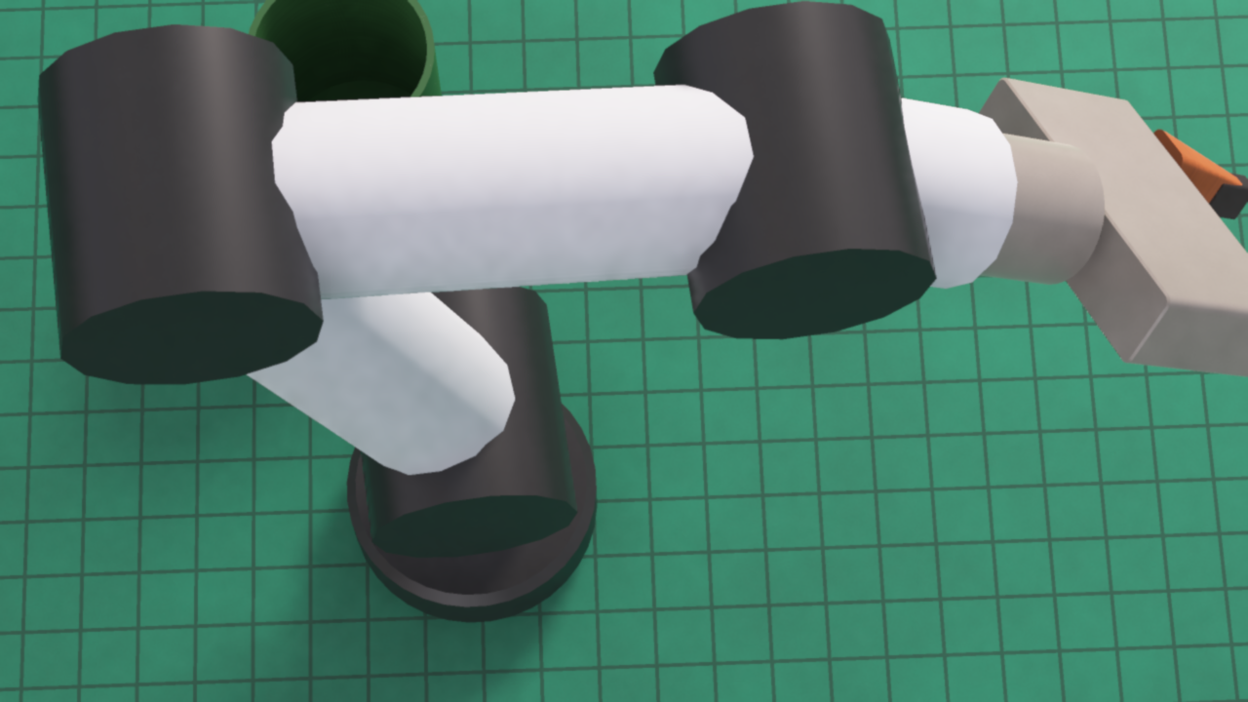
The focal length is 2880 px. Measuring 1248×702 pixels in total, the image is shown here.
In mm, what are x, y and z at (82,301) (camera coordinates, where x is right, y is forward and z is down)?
(-158, 840, -14)

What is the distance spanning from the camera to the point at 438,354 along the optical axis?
1.008 m

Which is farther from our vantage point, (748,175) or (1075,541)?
(1075,541)

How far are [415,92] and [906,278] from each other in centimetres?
31.2

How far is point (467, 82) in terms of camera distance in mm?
1291

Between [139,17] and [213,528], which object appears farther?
[139,17]

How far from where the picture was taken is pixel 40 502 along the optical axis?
122.6 centimetres

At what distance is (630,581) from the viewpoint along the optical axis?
121.5cm

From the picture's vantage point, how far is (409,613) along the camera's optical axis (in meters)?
1.210

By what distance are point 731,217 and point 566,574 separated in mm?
334

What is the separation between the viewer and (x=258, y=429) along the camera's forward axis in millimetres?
1237

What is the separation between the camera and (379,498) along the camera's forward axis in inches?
42.69

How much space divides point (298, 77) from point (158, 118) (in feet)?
1.355

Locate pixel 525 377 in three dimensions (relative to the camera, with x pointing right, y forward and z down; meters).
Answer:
(-0.038, 1.091, 0.010)

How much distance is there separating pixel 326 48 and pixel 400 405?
0.294 meters

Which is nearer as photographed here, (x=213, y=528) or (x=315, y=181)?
(x=315, y=181)

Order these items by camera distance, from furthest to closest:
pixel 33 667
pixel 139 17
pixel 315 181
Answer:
pixel 139 17 → pixel 33 667 → pixel 315 181

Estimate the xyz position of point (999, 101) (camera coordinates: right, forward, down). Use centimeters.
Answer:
(13.6, 103.8, -9.0)

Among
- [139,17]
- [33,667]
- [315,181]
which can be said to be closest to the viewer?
[315,181]

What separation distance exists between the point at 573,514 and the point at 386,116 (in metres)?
0.267

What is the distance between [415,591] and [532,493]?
0.128 meters

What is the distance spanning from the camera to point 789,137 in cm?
90.2

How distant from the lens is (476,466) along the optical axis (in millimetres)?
1068
